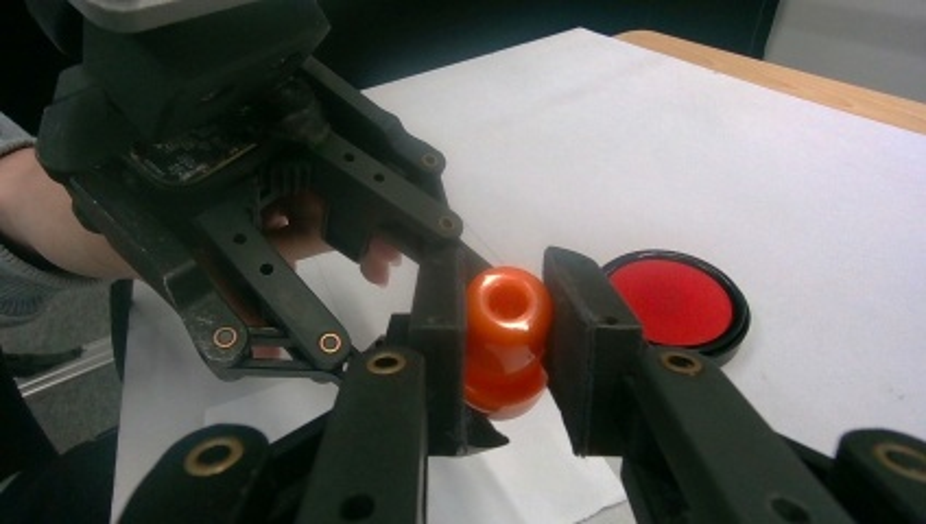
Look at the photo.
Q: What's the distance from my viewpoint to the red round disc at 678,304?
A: 214 mm
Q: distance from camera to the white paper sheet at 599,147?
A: 351 mm
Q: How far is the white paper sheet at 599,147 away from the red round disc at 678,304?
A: 172 mm
